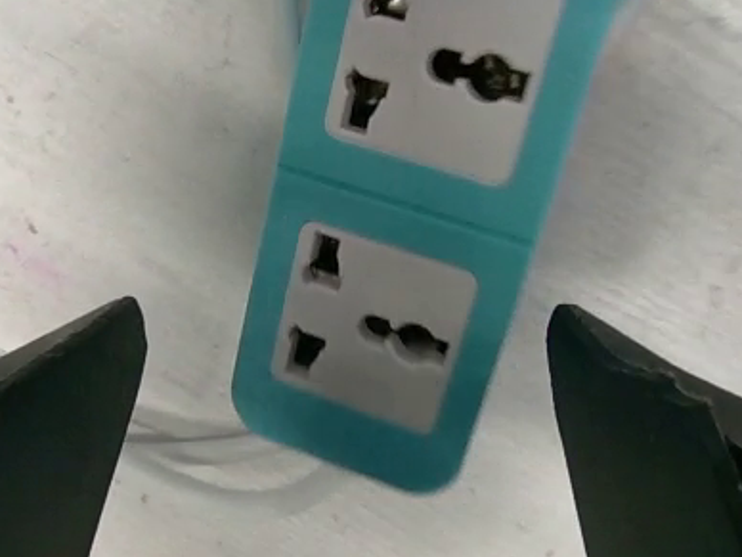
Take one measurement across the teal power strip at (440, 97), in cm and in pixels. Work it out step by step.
Physical span ≈ 4.8 cm
Endpoints: (300, 55), (569, 136)
Apparent span = √((569 − 300)² + (136 − 55)²) = 281 px
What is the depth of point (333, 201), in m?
0.135
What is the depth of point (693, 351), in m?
0.178
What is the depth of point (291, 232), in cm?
13.9
